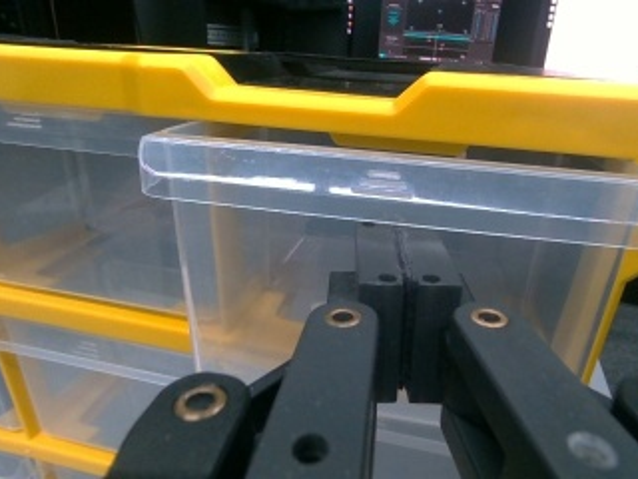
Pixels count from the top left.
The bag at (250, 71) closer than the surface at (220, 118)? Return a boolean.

I can't spot any bag.

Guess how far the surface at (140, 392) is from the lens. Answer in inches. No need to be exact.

It's 8 inches away.

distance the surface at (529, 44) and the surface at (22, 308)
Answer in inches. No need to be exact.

Close to 55 inches.

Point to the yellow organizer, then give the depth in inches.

(533, 106), 4 inches

